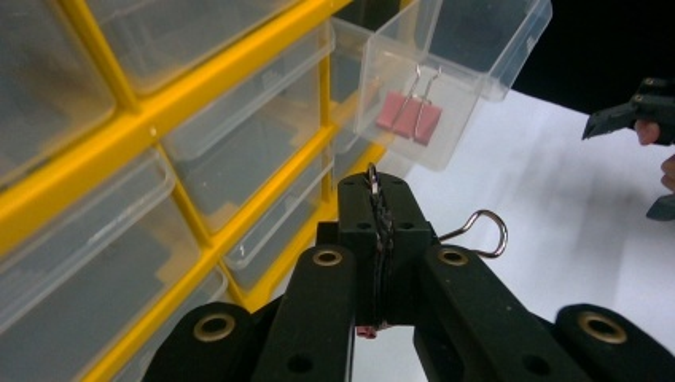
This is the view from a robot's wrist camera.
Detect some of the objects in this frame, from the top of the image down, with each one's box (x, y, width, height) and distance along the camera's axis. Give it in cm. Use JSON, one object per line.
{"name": "yellow drawer cabinet", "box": [0, 0, 355, 380], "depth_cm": 13.3}
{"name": "clear plastic drawer", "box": [88, 0, 210, 92], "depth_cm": 12.2}
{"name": "clear plastic drawer", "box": [0, 0, 115, 191], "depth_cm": 10.2}
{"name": "clear plastic drawer", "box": [355, 0, 197, 169], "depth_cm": 19.2}
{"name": "clear plastic drawer", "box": [162, 25, 169, 207], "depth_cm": 17.9}
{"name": "clear plastic drawer", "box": [0, 151, 199, 229], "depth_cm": 13.2}
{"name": "clear plastic drawer", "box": [223, 159, 110, 131], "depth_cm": 22.5}
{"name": "clear plastic drawer", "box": [115, 269, 113, 113], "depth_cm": 20.6}

